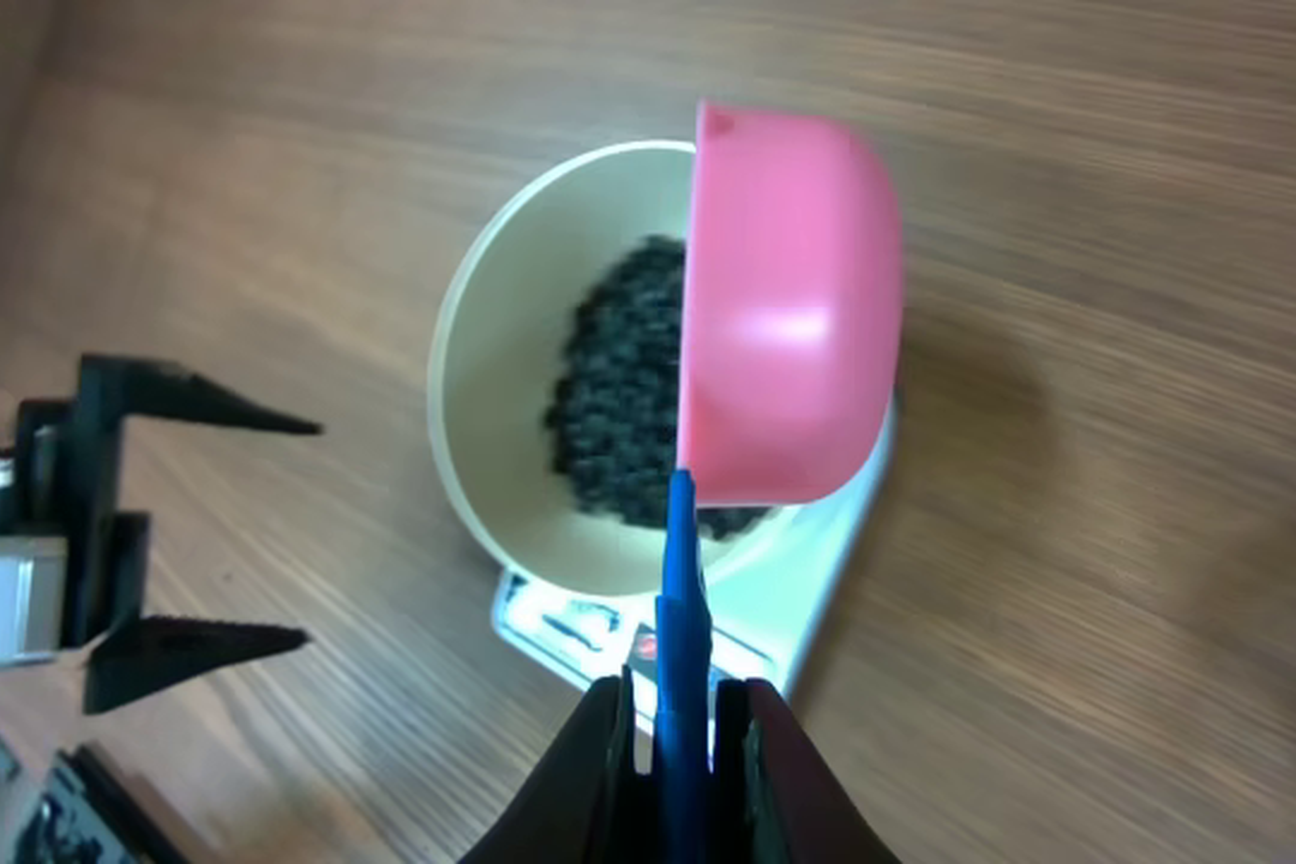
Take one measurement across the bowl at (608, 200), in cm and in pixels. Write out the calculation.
Actual size: about 16.1 cm
Opposite edges: (537, 577), (569, 160)
Size in the image = sqrt((569 - 537)^2 + (577 - 160)^2) = 418 px
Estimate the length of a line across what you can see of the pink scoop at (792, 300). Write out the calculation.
Actual size: about 7.6 cm
Opposite edges: (783, 502), (802, 116)
Size in the image = sqrt((802 - 783)^2 + (502 - 116)^2) = 386 px
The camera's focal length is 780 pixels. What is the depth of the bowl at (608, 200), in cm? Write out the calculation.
Distance from the camera = focal length * actual size / size in the image = 780 * 16.1 / 418 = 30.0 cm
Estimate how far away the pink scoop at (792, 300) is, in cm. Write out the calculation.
Distance from the camera = focal length * actual size / size in the image = 780 * 7.6 / 386 = 15.4 cm
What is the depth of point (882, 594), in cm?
33.2
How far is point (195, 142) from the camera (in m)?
0.589
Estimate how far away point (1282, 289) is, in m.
0.282
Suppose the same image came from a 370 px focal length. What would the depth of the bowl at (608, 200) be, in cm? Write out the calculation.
Distance from the camera = focal length * actual size / size in the image = 370 * 16.1 / 418 = 14.3 cm
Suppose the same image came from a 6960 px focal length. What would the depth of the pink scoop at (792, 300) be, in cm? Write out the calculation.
Distance from the camera = focal length * actual size / size in the image = 6960 * 7.6 / 386 = 137.0 cm
